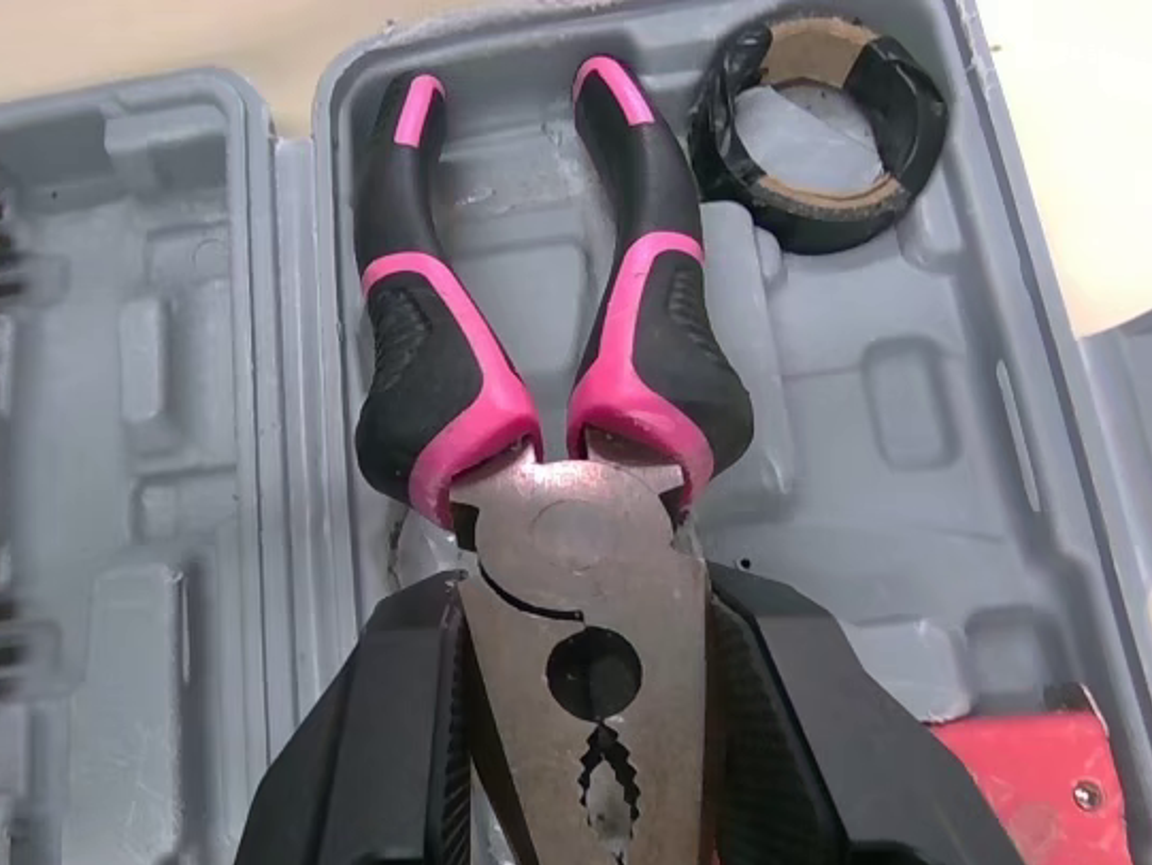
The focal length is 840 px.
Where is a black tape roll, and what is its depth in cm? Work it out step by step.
Position in the image: (831, 52)
Endpoints: (712, 66), (916, 191)
Size in pixels = √((916 − 712)² + (191 − 66)²) = 239 px
True size ≈ 4.3 cm
Depth = focal length × true size ÷ size in pixels = 840 × 4.3 ÷ 239 = 15.1 cm
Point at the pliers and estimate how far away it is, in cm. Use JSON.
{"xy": [584, 606], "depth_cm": 8.3}
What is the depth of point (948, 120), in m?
0.148
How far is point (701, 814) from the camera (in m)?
0.078
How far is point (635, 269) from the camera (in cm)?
10.9
